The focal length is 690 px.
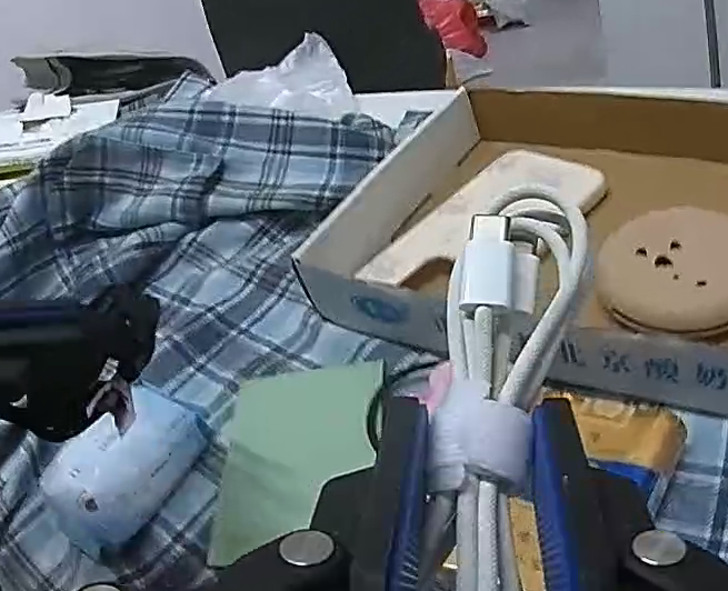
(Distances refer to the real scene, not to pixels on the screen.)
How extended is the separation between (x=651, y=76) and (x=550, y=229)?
142.6cm

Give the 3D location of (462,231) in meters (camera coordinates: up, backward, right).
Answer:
(0.033, -0.351, 0.051)

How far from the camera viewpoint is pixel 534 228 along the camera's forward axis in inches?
5.42

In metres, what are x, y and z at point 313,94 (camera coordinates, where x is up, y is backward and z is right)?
(0.158, -0.528, -0.042)

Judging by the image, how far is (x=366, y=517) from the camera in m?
0.090

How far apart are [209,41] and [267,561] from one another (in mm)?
2218

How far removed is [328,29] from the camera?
1.140 m

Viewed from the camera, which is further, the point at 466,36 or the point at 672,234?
the point at 466,36

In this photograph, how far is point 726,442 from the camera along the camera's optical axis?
0.224 m

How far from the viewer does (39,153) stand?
0.553 m

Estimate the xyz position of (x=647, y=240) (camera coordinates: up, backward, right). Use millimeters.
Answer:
(25, -298, 131)

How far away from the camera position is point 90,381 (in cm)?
18.5

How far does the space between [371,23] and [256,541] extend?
3.517 feet

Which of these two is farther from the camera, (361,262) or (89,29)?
(89,29)

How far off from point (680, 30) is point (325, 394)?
4.299ft

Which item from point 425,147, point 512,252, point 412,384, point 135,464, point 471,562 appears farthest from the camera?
point 425,147

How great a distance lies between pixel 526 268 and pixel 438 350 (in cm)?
17.4

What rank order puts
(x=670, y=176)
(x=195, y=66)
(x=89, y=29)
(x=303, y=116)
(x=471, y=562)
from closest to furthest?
(x=471, y=562) → (x=670, y=176) → (x=303, y=116) → (x=195, y=66) → (x=89, y=29)

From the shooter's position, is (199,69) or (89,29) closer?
(199,69)

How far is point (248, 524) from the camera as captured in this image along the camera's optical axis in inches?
10.14

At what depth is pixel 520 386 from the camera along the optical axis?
118mm

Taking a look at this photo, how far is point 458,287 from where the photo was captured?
0.134 meters

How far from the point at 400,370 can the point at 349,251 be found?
7.8 centimetres
